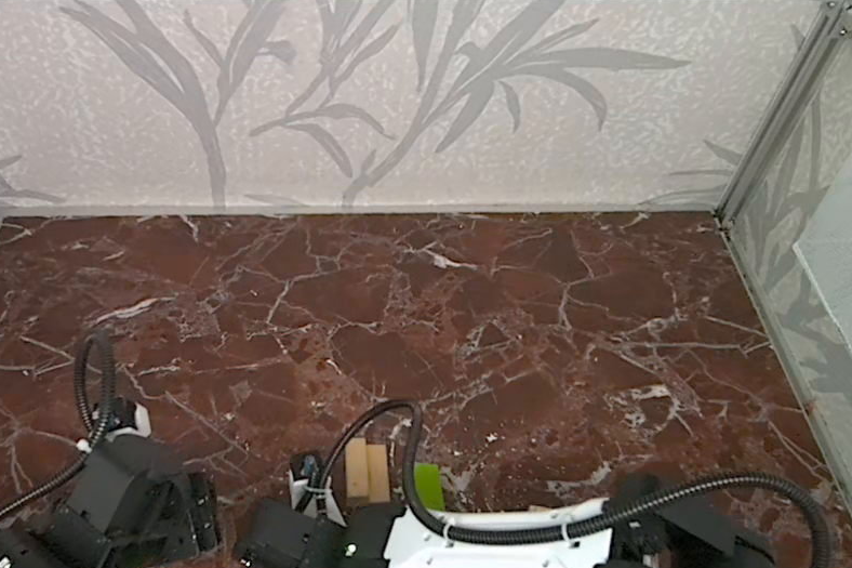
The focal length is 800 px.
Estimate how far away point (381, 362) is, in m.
1.068
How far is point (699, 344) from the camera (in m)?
1.089
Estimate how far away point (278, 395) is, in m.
1.039
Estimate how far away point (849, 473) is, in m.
1.017
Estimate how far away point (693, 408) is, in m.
1.022
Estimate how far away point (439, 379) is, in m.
1.053
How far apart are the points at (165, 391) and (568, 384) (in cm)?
52.7
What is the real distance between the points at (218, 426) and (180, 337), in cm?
15.3
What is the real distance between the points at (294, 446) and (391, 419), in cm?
13.0
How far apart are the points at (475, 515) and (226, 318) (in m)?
0.607
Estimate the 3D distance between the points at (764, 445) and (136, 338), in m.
0.820
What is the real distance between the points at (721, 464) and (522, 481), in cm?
24.7
